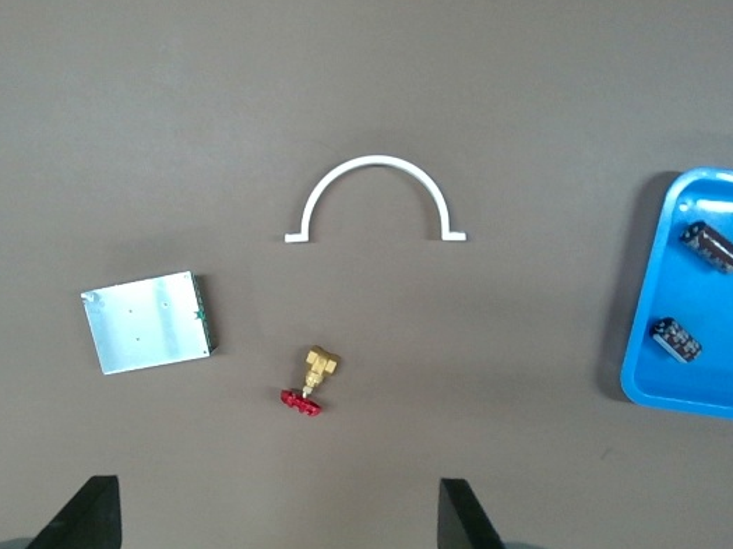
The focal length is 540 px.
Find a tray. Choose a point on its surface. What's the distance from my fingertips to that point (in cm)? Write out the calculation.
Where the fingertips would meet: pixel (279, 508), depth ≈ 16.4 cm
Tray: pixel (714, 303), depth ≈ 60.5 cm
Ahead = object depth − fingertip depth = 60.5 − 16.4 = 44.1 cm
Right of the fingertips ≈ 46.3 cm
Down from the fingertips ≈ -6.2 cm
Distance = √(ahead² + right² + down²) = √(44.1² + 46.3² + (-6.2)²) = 64.2 cm
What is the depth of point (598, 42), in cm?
56.8
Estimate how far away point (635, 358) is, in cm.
59.1
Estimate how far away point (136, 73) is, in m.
0.599
